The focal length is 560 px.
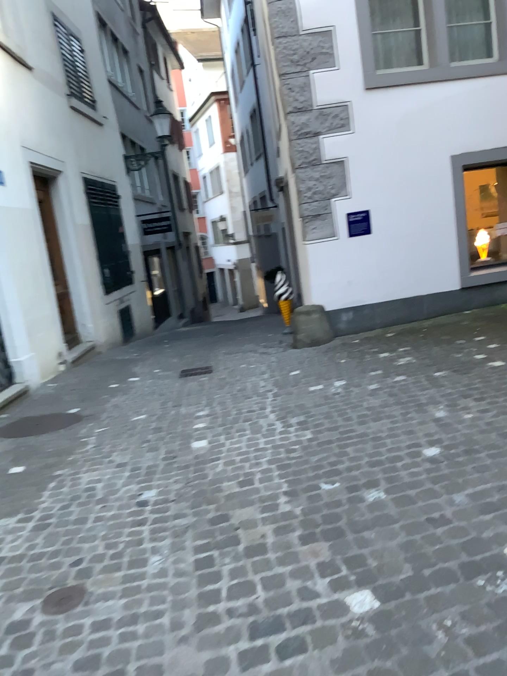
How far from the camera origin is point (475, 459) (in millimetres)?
2684

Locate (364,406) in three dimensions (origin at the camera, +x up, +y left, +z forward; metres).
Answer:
(-0.52, -0.77, 3.86)

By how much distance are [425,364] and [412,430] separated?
1.51 metres

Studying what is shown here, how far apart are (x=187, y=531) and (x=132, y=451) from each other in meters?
1.34

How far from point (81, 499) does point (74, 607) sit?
40.5 inches

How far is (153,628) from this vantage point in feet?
6.29

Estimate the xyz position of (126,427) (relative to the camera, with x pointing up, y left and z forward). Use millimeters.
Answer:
(-756, 976, 4371)

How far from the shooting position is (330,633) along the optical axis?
1742mm

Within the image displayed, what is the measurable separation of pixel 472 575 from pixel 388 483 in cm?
79

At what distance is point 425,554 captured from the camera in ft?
6.70

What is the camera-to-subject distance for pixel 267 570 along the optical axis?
2.14 m

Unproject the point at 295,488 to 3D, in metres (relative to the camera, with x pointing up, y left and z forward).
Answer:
(-0.79, -0.22, 2.80)

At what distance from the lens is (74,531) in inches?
107

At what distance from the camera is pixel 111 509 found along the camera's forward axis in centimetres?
290

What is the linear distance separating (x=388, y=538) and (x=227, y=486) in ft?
3.38

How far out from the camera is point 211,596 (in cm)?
205

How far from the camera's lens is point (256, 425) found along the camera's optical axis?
12.9 feet
